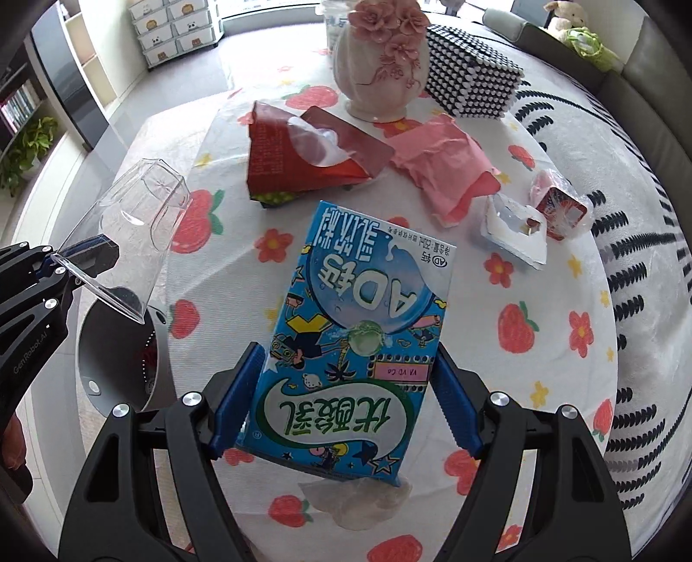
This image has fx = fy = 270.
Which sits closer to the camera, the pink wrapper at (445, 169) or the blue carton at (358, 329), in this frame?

The blue carton.

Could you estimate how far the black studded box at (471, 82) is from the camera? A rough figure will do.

0.27 metres.

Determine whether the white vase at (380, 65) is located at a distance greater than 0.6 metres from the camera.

Nope.

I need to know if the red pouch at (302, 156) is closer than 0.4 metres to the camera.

Yep.

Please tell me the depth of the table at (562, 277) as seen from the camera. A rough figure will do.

0.23 metres.

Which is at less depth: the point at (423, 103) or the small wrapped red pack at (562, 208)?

The small wrapped red pack at (562, 208).

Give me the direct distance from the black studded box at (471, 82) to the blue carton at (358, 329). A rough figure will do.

0.38 metres.

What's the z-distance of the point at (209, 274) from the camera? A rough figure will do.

0.21 metres.

